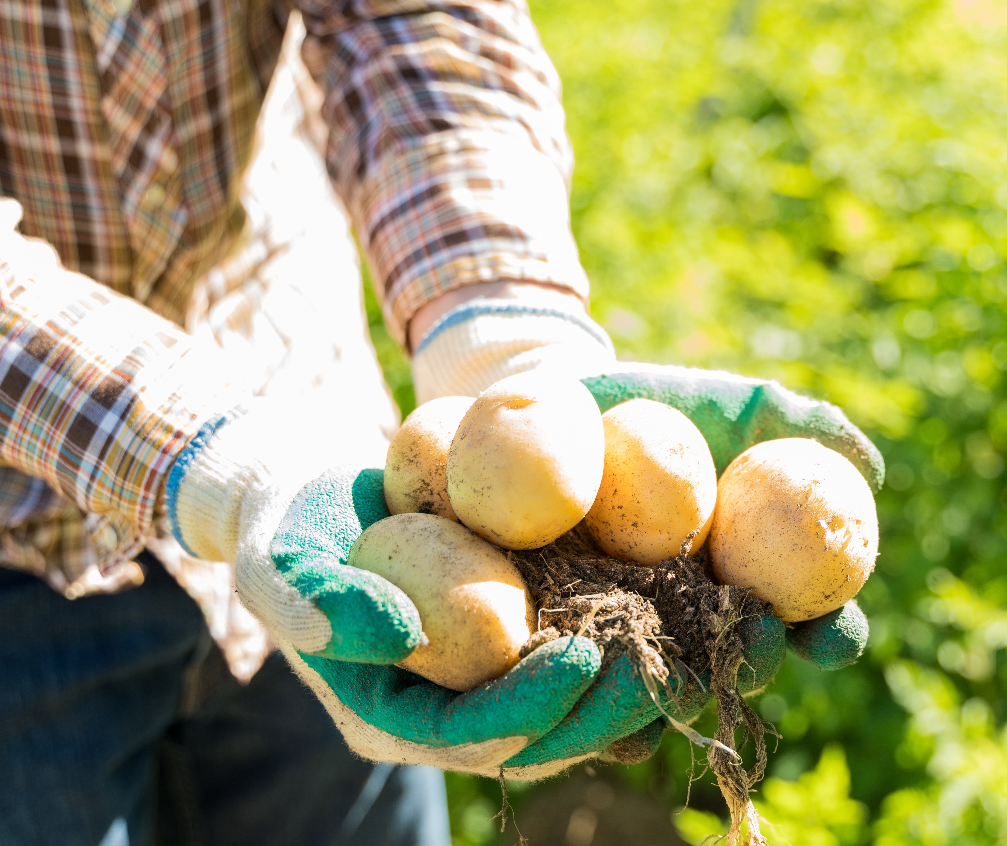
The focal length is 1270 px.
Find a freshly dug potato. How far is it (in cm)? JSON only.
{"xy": [451, 596], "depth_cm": 49.4}
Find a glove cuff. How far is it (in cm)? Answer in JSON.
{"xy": [503, 347], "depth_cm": 60.5}
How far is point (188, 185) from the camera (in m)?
0.645
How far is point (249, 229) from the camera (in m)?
0.692
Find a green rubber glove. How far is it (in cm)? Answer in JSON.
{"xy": [352, 603], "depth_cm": 45.9}
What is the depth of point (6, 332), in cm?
52.9
